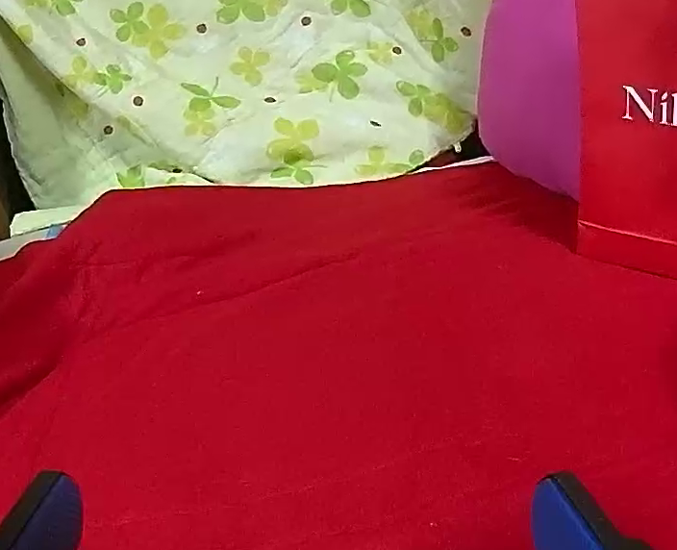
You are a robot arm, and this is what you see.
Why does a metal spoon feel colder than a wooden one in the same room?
Metal conducts heat away from your hand faster than wood does.
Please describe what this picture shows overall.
A red cloth covers the surface, with nothing placed in the middle of it. Behind it hangs a pale fabric printed with green and yellow clover leaves, and at the right are a rounded purple object and a red item with white lettering. Two dark and blue gripper tips show at the bottom corners.
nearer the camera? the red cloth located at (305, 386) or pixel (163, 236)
The red cloth located at (305, 386).
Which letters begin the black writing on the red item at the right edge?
The writing is white; it begins "Ni".
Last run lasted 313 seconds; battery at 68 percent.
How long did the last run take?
The last run took 313 seconds.
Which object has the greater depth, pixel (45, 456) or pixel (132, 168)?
Pixel (132, 168).
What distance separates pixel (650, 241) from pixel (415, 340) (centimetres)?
Approximately 26.5 cm.
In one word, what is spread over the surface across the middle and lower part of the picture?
Cloth
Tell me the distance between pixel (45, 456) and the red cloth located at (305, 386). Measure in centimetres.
Approximately 27.2 cm.
